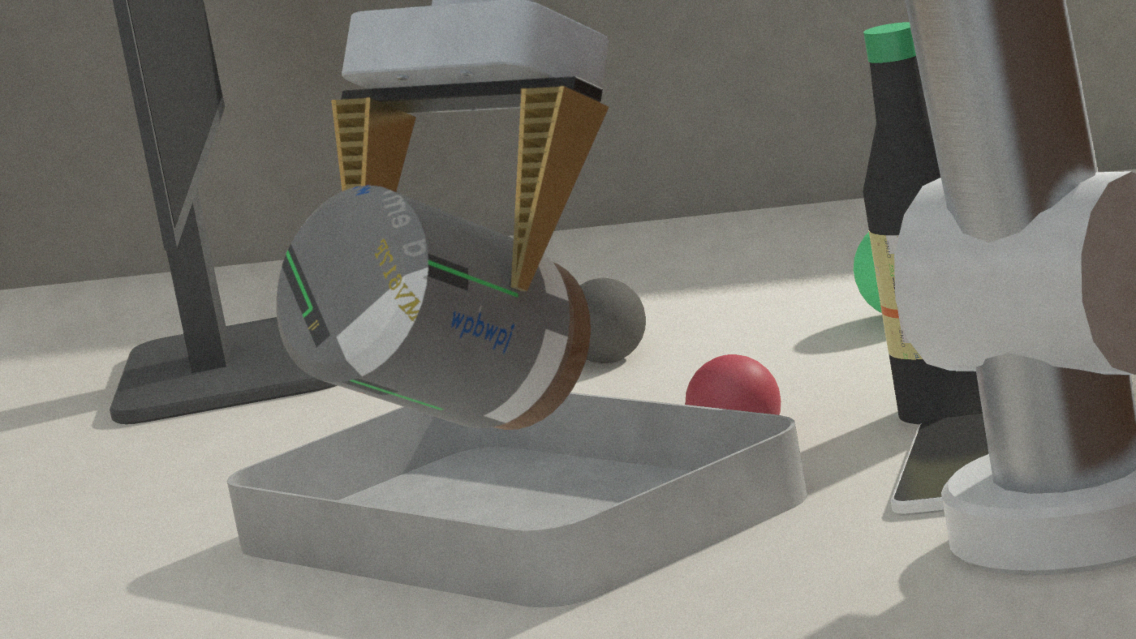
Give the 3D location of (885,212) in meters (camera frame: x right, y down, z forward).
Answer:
(0.184, -0.062, 1.994)

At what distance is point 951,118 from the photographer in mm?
1694

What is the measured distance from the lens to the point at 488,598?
6.041ft

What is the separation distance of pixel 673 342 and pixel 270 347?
32.5 cm

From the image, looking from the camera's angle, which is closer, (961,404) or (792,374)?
(961,404)

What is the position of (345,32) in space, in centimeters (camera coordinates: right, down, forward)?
(-17.8, -22.9, 276.0)

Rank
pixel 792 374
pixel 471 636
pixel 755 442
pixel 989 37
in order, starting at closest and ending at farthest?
pixel 989 37
pixel 471 636
pixel 755 442
pixel 792 374

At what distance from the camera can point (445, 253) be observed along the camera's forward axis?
1337 millimetres

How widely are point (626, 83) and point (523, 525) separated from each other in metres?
0.809

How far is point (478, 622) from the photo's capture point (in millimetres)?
1806

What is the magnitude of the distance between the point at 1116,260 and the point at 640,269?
89.0 cm

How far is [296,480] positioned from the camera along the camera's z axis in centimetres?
205.3

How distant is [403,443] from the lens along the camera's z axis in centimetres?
210.6

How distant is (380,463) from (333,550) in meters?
0.164

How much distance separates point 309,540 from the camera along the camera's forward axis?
6.403 feet

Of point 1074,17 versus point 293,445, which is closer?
point 293,445

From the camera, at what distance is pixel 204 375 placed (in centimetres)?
243.1
